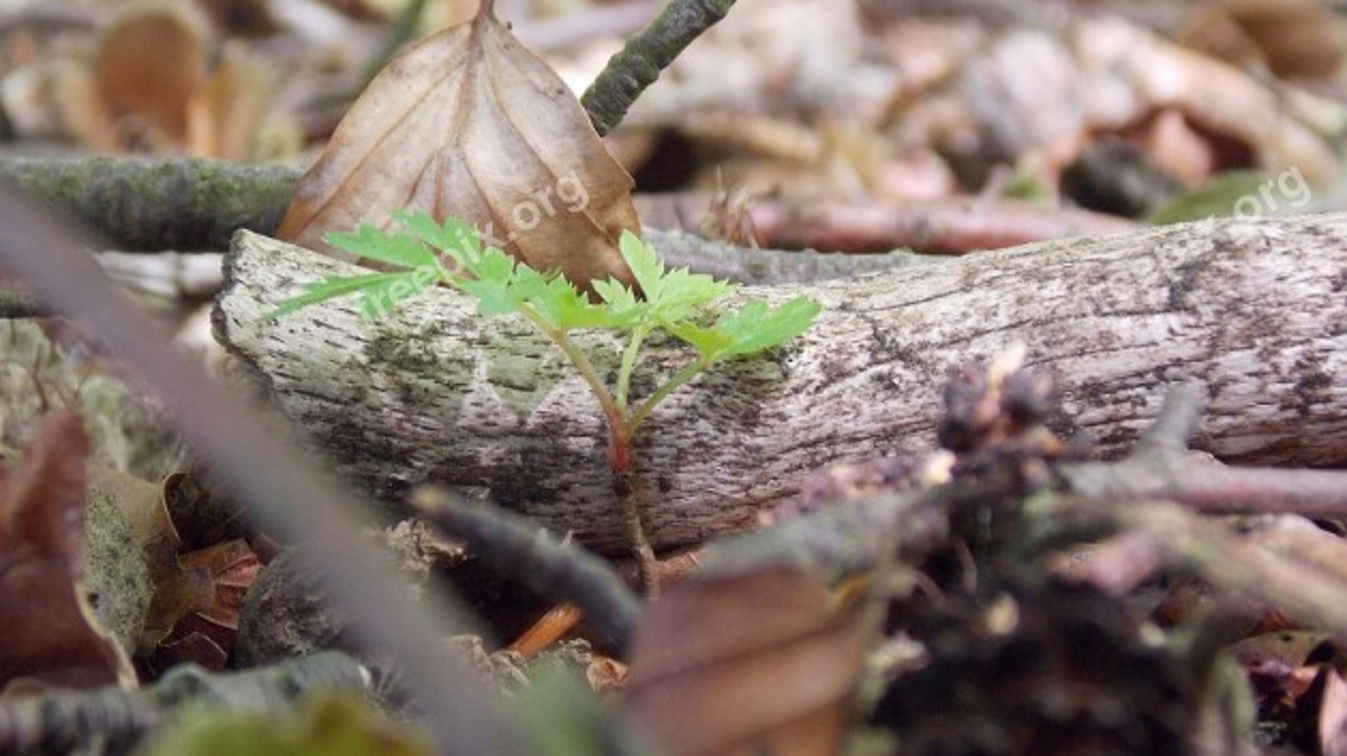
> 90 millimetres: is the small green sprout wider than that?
No.
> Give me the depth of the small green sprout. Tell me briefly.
About 256 millimetres from the camera.
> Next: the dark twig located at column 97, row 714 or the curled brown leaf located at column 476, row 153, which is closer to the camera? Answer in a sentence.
The dark twig is closest.
